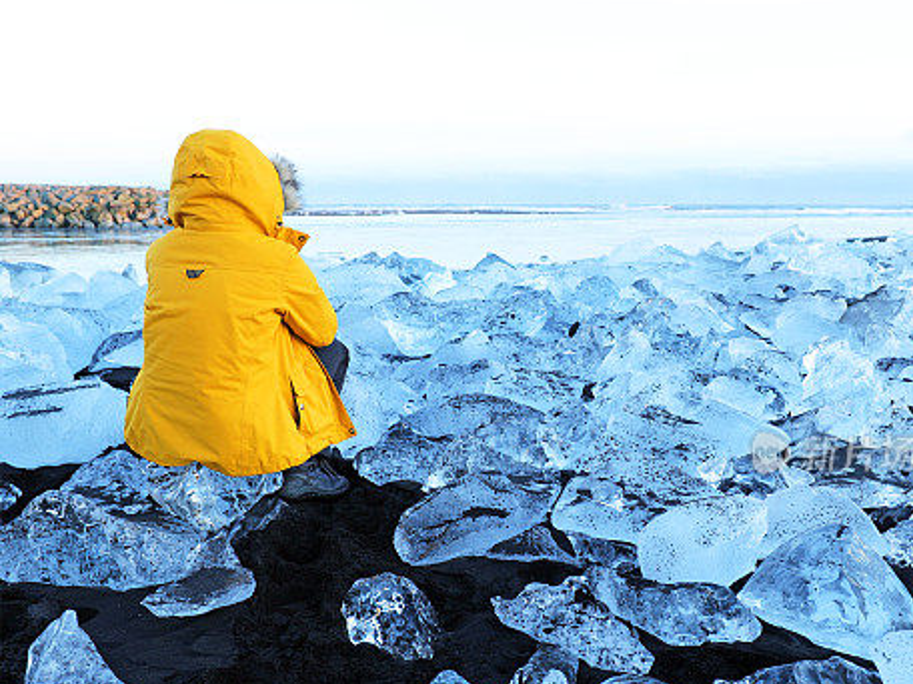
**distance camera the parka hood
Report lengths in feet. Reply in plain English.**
Maybe 6.8 feet.

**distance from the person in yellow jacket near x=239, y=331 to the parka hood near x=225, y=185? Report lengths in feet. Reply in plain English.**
Close to 1.0 feet.

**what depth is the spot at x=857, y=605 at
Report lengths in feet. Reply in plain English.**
It's roughly 5.6 feet from the lens.

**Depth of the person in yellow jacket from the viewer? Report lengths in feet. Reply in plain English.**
6.9 feet.

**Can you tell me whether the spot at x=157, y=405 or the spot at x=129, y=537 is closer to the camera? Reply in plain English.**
Closer: the spot at x=129, y=537

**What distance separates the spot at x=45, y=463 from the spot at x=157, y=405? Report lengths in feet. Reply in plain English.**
It comes to 1.7 feet.

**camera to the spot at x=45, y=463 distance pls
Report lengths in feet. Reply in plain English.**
8.2 feet or so.

